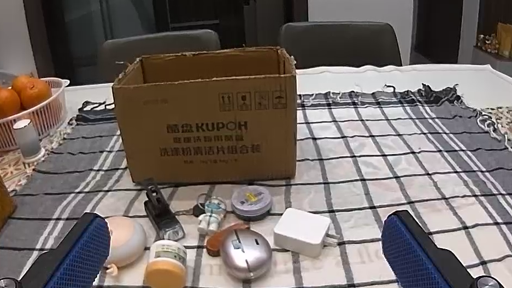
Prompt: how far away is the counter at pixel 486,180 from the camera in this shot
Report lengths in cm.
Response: 40.2cm.

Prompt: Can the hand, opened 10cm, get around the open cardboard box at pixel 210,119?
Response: Nope.

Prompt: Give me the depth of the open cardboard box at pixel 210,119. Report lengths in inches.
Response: 16.3in.

